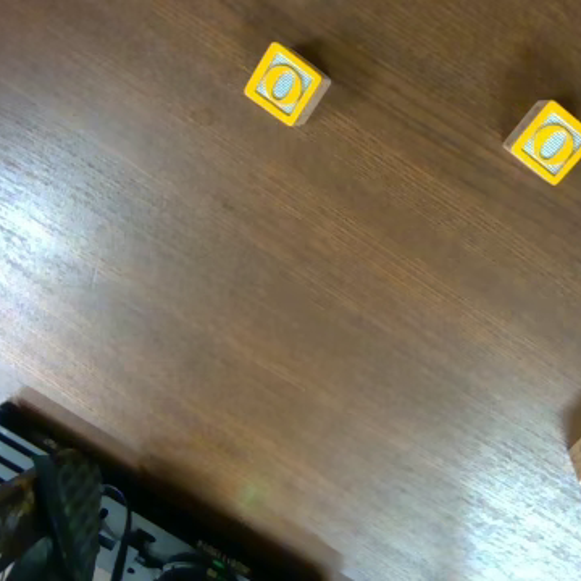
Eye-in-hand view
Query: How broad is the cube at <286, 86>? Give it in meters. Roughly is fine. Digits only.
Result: 0.03
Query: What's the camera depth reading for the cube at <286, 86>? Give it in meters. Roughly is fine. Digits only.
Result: 0.26
